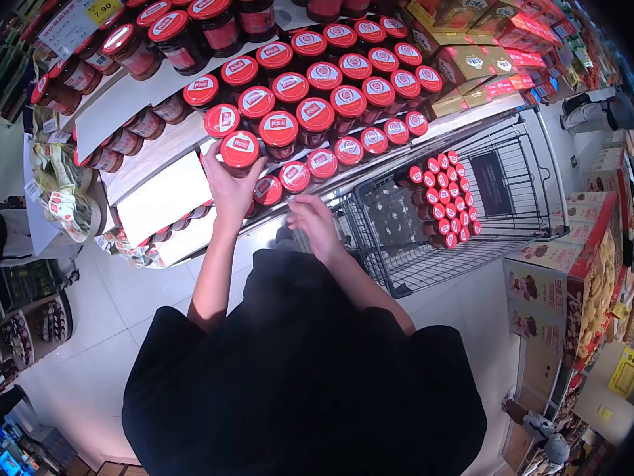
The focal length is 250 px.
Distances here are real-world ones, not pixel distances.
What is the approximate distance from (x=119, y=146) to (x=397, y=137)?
61.5cm

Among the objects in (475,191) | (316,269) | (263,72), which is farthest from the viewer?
(475,191)

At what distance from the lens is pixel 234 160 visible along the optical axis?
374 mm

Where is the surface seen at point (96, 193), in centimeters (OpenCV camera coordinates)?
(-56.0, -12.4, 42.7)

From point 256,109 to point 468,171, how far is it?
3.045 feet

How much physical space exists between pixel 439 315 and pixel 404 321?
59.93 inches

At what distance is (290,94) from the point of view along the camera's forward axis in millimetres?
373

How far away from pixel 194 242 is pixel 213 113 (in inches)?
14.94

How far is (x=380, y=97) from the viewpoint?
0.381 meters

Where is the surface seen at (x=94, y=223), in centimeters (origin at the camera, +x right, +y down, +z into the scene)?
(-51.8, -4.2, 39.4)

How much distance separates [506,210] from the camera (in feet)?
2.551

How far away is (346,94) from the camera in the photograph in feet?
1.231

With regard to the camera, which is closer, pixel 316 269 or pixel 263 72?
pixel 263 72

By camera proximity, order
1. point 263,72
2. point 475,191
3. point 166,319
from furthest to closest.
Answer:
point 475,191 > point 263,72 > point 166,319

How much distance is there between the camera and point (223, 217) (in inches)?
15.66

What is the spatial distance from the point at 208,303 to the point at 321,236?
23.6cm

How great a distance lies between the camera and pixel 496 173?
30.24 inches

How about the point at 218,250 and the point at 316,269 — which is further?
the point at 316,269

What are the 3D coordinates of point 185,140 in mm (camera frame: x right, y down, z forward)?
(-284, -218, 451)

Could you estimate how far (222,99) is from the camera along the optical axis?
0.377 m

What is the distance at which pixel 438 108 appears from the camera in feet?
1.597

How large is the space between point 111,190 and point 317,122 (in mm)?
513

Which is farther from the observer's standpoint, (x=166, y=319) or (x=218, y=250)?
(x=218, y=250)
